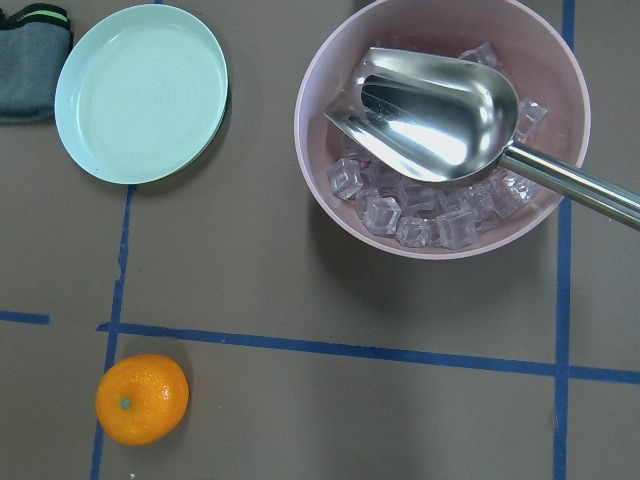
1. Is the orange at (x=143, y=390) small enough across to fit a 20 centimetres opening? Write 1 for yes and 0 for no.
1
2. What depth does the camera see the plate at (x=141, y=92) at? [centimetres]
47.7 centimetres.
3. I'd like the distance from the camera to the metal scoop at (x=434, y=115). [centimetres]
34.5 centimetres.
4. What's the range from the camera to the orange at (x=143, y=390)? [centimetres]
38.3 centimetres.
